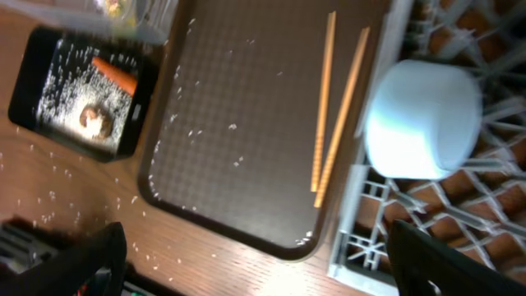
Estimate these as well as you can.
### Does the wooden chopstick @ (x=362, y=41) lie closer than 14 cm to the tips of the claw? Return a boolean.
false

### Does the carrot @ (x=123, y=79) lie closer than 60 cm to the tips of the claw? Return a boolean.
true

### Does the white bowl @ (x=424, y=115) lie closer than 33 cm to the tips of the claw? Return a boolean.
true

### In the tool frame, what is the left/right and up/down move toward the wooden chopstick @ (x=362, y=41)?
right 13.0 cm / up 5.2 cm

